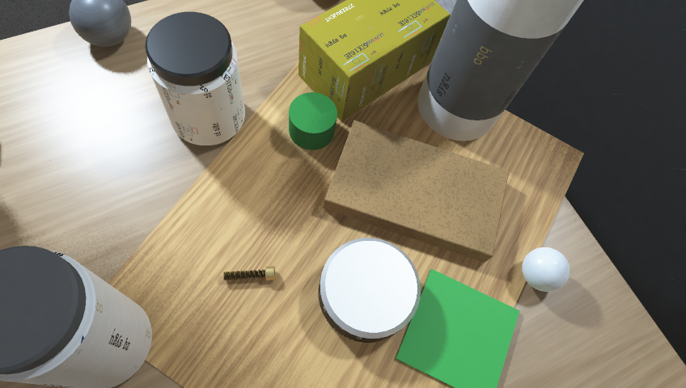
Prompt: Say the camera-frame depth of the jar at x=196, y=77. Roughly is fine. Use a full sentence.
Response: The jar at x=196, y=77 lies at roughly 15 inches from the camera.

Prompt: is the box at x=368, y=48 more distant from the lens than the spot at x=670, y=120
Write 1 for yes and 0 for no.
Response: 0

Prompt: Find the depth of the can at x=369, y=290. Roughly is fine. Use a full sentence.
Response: Measured from the camera, the can at x=369, y=290 is 16 inches away.

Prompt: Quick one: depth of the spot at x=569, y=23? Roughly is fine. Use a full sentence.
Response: The distance between the lens and the spot at x=569, y=23 is 31 inches.

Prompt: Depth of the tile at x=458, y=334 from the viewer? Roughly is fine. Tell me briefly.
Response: The scene depth at the tile at x=458, y=334 is 17 inches.

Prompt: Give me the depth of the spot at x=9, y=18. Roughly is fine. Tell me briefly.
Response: The depth of the spot at x=9, y=18 is 28 inches.

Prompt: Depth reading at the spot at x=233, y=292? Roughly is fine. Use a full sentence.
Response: The range from the camera to the spot at x=233, y=292 is 17 inches.

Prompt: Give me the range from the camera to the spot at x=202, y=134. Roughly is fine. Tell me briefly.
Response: The spot at x=202, y=134 sits 18 inches from the camera.

